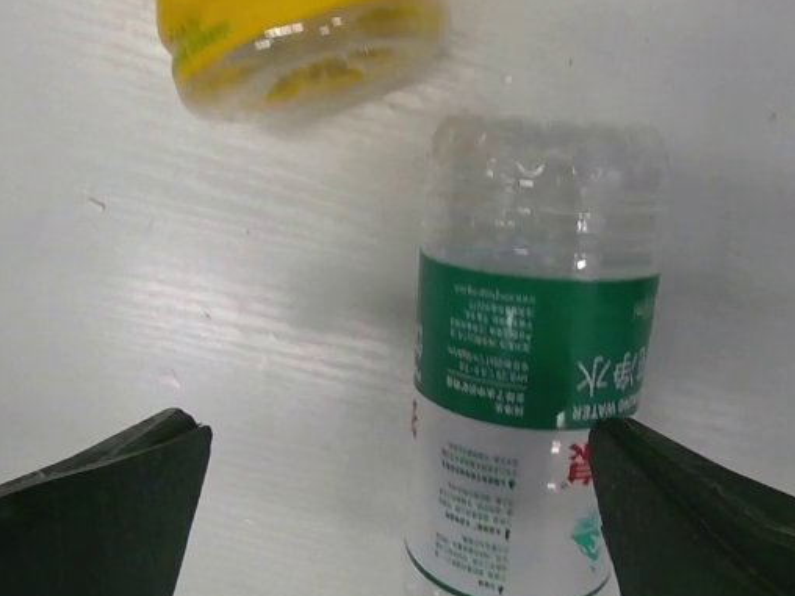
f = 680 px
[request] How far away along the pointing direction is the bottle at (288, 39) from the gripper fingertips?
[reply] About 0.055 meters
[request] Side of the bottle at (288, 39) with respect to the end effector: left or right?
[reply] Left
